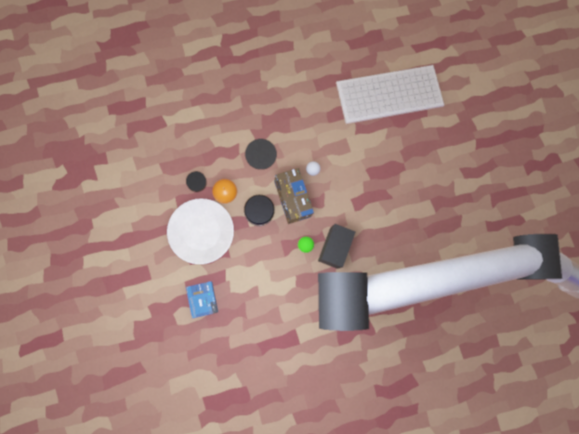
Could you estimate how far the keyboard near (389, 94) is from the camera? Report lengths in feet. No need to be exact. about 4 feet
Could you estimate how far the box near (202, 299) is from the camera? Report lengths in feet. No need to be exact. about 4 feet
Could you estimate how far the ball near (306, 244) is from the camera? Report lengths in feet. No need to be exact. about 4 feet
Could you estimate how far the spot at (296, 24) is from the camera? Report lengths in feet. No need to be exact. about 4 feet
